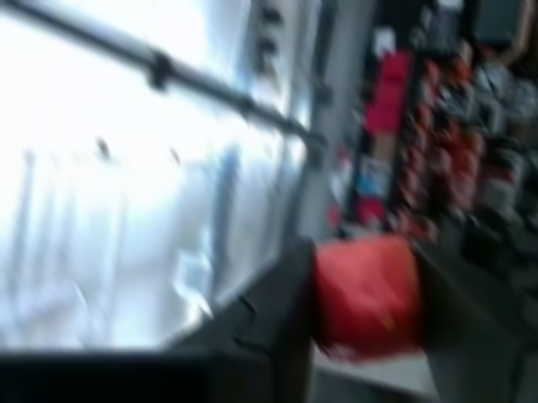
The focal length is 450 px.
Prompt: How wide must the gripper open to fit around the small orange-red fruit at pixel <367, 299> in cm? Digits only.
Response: 2.0

